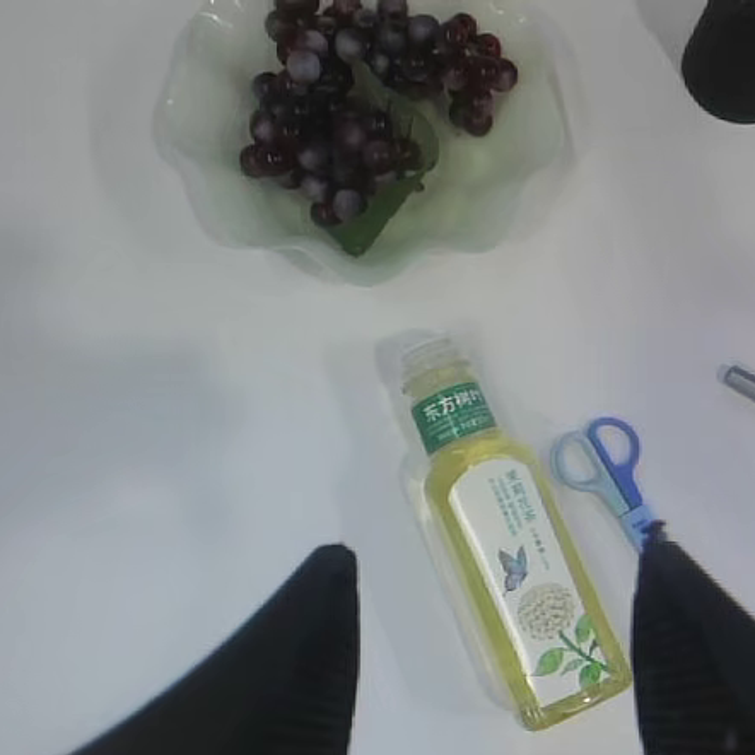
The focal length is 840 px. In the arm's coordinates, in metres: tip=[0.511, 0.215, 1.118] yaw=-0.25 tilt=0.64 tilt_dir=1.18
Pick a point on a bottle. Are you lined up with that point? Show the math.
Bottle: at (559, 658)
Where the gripper would land if lowered vertically: (419, 610)
Gap right in the picture ≈ 0.065 m
Gap up in the picture ≈ -0.022 m
Picture right, in the arm's axes = (cos(yaw), sin(yaw)) = (cos(-0.25), sin(-0.25)) = (0.969, -0.247)
Picture up, in the arm's axes = (-sin(yaw), cos(yaw)) = (0.247, 0.969)
Move = gap right × picture right + gap up × picture up = 0.065 × (0.969, -0.247) + (-0.022) × (0.247, 0.969) = (0.058, -0.037) m
Goal = tip + move = (0.511, 0.215) + (0.058, -0.037) = (0.569, 0.178) m
Length of the move = √(0.058² + (-0.037)²) = 0.069 m
Lined up (within 0.02 m)? 0.069 ≥ 0.02, so no
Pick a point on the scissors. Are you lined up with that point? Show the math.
Scissors: at (612, 482)
Where the gripper would land if lowered vertically: (419, 610)
Gap right in the picture ≈ 0.109 m
Gap up in the picture ≈ 0.072 m
Picture right, in the arm's axes = (cos(yaw), sin(yaw)) = (cos(-0.25), sin(-0.25)) = (0.969, -0.247)
Picture up, in the arm's axes = (-sin(yaw), cos(yaw)) = (0.247, 0.969)
Move = gap right × picture right + gap up × picture up = 0.109 × (0.969, -0.247) + 0.072 × (0.247, 0.969) = (0.123, 0.043) m
Goal = tip + move = (0.511, 0.215) + (0.123, 0.043) = (0.634, 0.258) m
Length of the move = √(0.123² + 0.043²) = 0.130 m
Lined up (within 0.02 m)? 0.130 ≥ 0.02, so no
